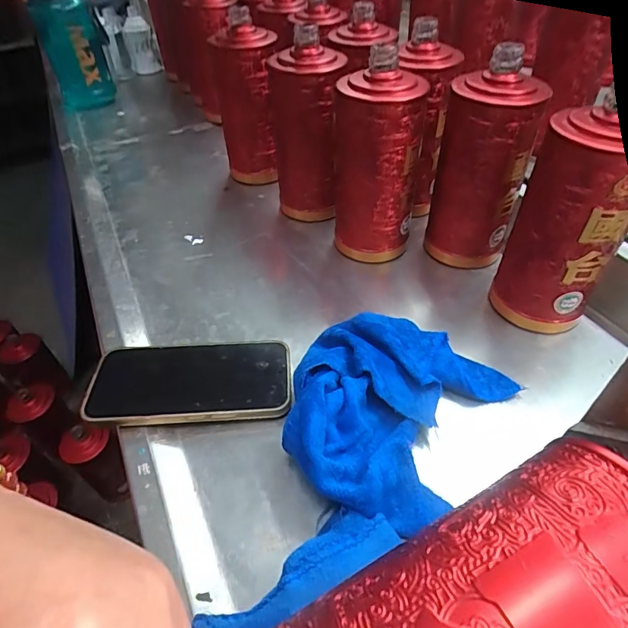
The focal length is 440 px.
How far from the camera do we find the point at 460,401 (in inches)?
14.09

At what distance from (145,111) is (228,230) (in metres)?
0.707

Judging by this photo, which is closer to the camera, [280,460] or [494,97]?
[280,460]

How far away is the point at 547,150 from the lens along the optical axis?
33.6cm

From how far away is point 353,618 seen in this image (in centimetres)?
15.0

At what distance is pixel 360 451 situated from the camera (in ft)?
1.032

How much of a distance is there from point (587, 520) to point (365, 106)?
38.4 centimetres

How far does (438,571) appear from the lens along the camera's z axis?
15.2cm

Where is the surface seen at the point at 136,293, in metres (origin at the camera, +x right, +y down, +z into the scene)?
(-0.184, -0.021, 0.461)

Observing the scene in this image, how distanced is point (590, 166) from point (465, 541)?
0.279m

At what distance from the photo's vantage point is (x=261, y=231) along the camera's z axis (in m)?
0.545

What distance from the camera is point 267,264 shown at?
50.4 cm

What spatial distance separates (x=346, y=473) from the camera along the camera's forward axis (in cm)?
28.5

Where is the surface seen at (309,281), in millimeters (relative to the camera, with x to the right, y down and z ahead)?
(-5, -36, 480)

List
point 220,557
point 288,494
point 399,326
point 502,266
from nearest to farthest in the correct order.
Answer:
point 220,557 → point 288,494 → point 399,326 → point 502,266

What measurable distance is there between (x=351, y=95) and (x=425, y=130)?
123 millimetres

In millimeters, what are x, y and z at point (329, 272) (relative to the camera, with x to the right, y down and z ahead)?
(17, -46, 494)

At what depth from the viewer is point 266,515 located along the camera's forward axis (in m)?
0.295

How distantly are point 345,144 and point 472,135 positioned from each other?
13.5 cm

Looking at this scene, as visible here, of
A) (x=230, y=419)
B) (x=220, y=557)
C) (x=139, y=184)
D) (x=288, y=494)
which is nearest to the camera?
(x=220, y=557)

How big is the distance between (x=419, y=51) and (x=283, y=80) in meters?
0.152

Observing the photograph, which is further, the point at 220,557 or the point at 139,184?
the point at 139,184

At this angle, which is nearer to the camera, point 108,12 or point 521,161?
point 521,161
